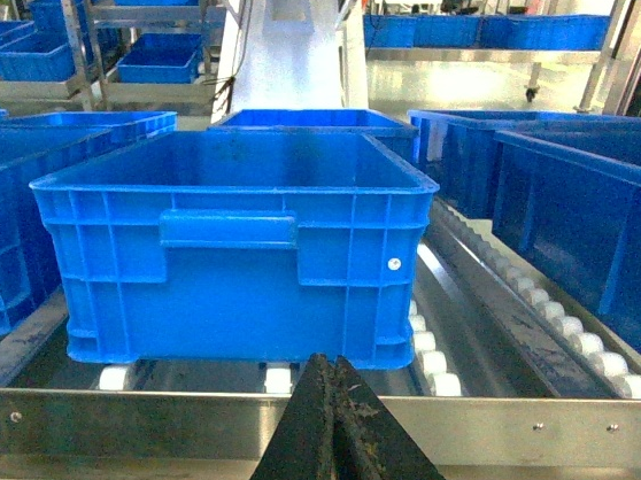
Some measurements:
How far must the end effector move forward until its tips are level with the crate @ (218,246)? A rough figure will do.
about 23 cm
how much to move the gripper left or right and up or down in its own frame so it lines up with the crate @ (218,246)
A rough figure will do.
6 cm left; 9 cm down
